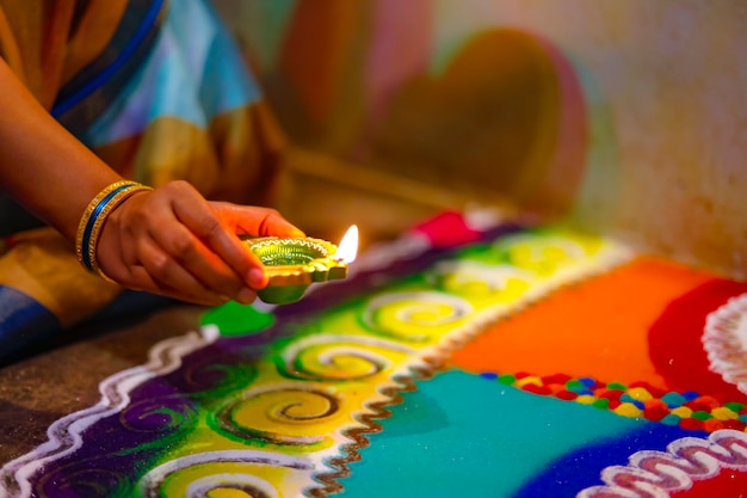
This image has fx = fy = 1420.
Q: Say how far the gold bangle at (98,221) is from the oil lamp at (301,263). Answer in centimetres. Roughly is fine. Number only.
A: 14
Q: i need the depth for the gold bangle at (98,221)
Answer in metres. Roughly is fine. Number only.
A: 0.96
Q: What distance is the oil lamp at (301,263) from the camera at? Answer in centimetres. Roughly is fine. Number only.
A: 98
